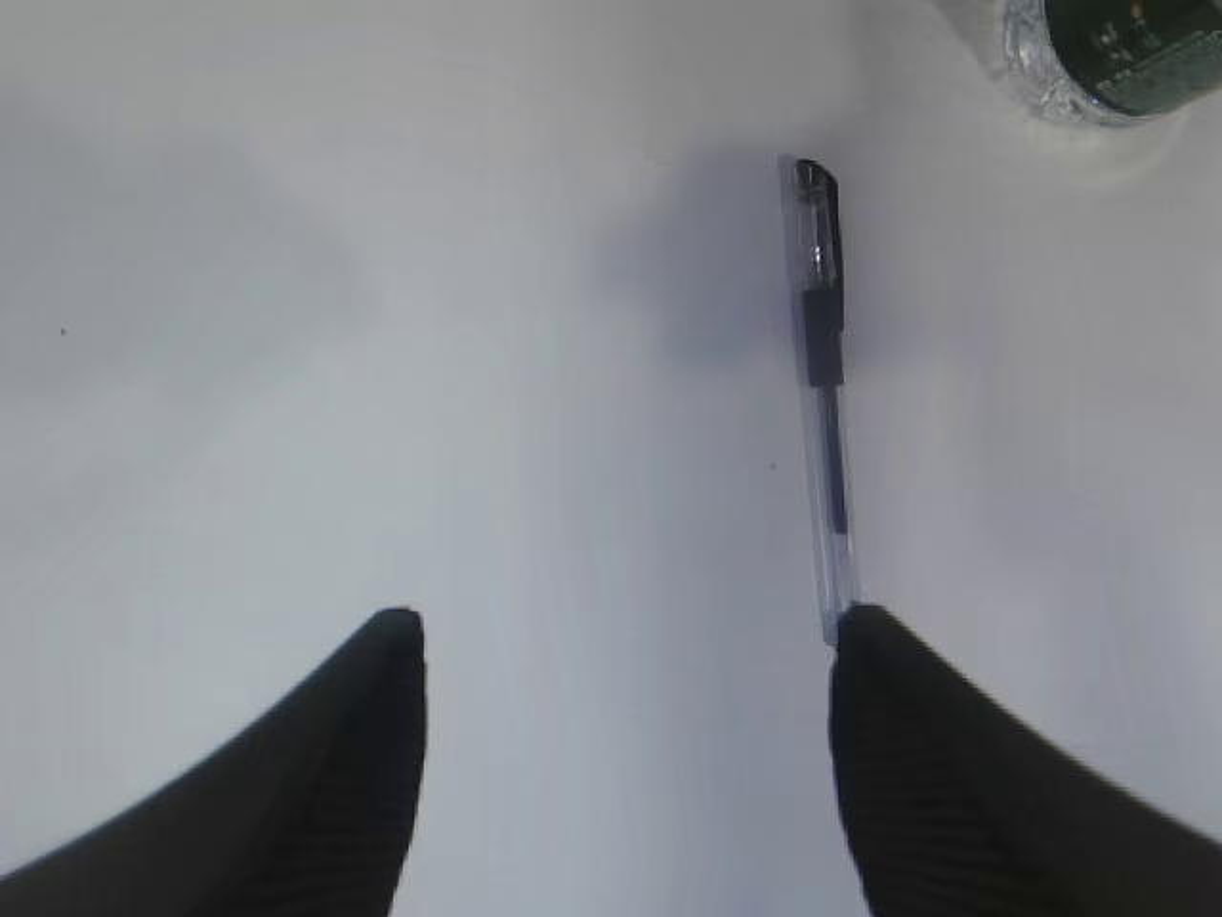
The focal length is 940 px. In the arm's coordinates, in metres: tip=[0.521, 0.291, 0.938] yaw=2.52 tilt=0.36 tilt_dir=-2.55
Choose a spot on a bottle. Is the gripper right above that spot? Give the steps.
Bottle: at (1089, 62)
Where the gripper would land: (551, 513)
Error right in the picture ~ 0.144 m
Error up in the picture ~ 0.129 m
Picture right, in the arm's axes = (cos(yaw), sin(yaw)) = (cos(2.52), sin(2.52)) = (-0.813, 0.582)
Picture up, in the arm's axes = (-sin(yaw), cos(yaw)) = (-0.582, -0.813)
Move = error right * picture right + error up * picture up = 0.144 * (-0.813, 0.582) + 0.129 * (-0.582, -0.813) = (-0.192, -0.021) m
Goal = tip + move = (0.521, 0.291) + (-0.192, -0.021) = (0.329, 0.270) m
Length of the move = sqrt((-0.192)**2 + (-0.021)**2) = 0.193 m
Lined up (within 0.02 m)? 0.193 >= 0.02, so no
